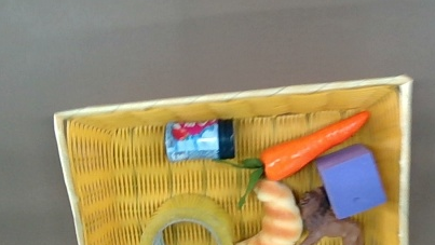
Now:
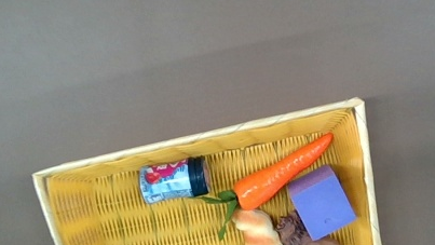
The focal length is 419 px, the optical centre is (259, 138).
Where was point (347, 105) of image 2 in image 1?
[393, 81]
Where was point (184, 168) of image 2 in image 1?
[213, 128]
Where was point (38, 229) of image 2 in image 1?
[47, 176]
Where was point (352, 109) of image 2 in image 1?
[397, 87]
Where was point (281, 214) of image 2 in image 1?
[304, 189]
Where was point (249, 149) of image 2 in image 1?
[281, 118]
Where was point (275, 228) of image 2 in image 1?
[298, 203]
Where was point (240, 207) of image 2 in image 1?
[265, 177]
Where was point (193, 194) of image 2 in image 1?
[219, 157]
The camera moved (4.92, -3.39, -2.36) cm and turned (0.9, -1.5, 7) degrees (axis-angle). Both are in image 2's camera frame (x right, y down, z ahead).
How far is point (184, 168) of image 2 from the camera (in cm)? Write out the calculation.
Match in image 1: (213, 128)
Lens distortion: small
Without the rotation = (213, 128) rotated by (-0.9, 1.5, -7) degrees = (224, 140)
Parallax in x = 224 - 184 = 40 px
Pixels from centre = 224 - 259 = -35 px
Depth = (focal length × move right - pixels from centre × move ahead) / parallax = (419 × 4.92 - (-35) × (-2.36)) / 40 = (2061.48 - 82.6) / 40 = 1978.88 / 40 = 49.5 cm
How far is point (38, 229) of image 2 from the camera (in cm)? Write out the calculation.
Match in image 1: (47, 176)
Lens distortion: small
Without the rotation = (47, 176) rotated by (-0.9, 1.5, -7) degrees = (67, 207)
Parallax in x = 67 - 38 = 29 px
Pixels from centre = 67 - 259 = -192 px
Depth = (focal length × move right - pixels from centre × move ahead) / parallax = (419 × 4.92 - (-192) × (-2.36)) / 29 = (2061.48 - 453.12) / 29 = 1608.36 / 29 = 55.5 cm
